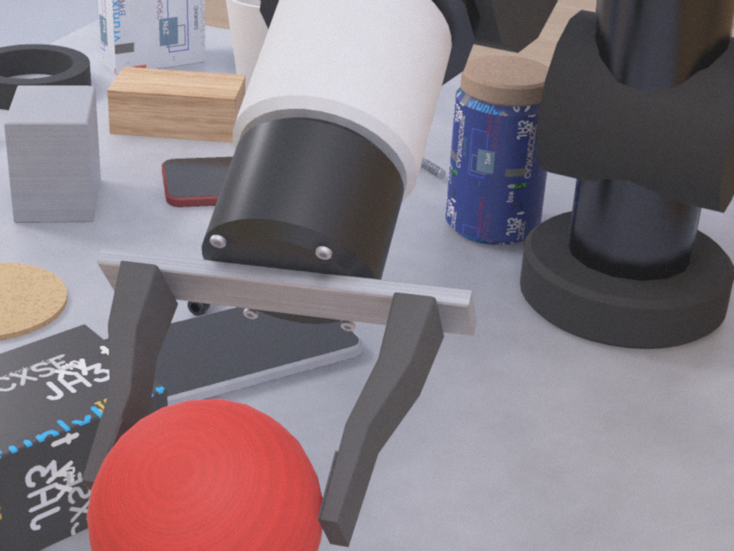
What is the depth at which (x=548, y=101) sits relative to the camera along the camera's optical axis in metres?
0.758

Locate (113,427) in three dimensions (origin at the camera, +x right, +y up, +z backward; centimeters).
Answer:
(-7.5, -4.5, -37.4)

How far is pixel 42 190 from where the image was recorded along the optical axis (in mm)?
891

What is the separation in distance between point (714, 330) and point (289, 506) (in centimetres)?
52.8

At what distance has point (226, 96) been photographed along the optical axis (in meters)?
1.030

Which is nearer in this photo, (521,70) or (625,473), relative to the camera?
(625,473)

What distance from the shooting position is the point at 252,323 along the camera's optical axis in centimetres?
78.1

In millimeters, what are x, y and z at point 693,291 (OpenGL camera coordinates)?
(202, -10, -787)

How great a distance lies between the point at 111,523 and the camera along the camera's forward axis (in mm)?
335

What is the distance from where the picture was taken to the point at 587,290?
30.83 inches

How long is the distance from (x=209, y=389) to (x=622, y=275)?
0.882 feet

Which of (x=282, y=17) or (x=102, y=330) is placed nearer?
(x=282, y=17)

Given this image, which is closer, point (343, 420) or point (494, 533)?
point (494, 533)

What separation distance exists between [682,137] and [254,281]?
15.95 inches

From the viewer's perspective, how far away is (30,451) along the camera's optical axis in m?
0.577

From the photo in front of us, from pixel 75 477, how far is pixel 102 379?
5.0cm

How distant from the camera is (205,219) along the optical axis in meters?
0.921
